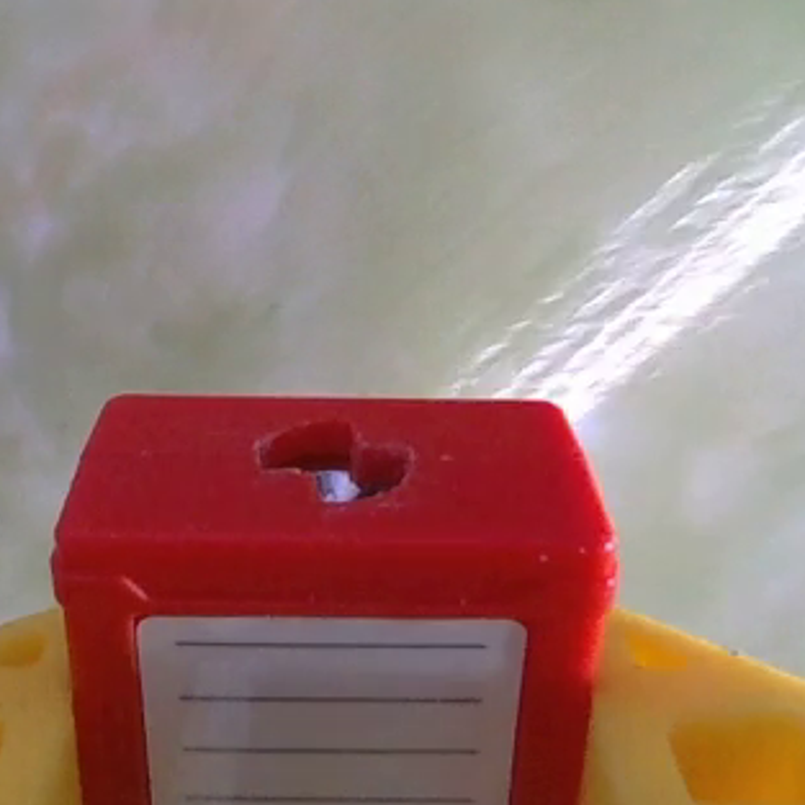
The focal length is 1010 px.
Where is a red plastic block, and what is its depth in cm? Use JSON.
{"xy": [335, 605], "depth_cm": 6.7}
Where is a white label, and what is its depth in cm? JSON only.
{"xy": [330, 754], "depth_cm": 7.1}
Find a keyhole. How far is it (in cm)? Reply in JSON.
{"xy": [353, 471], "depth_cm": 7.5}
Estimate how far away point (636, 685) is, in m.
0.074
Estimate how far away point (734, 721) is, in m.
0.070
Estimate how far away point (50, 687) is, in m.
0.074
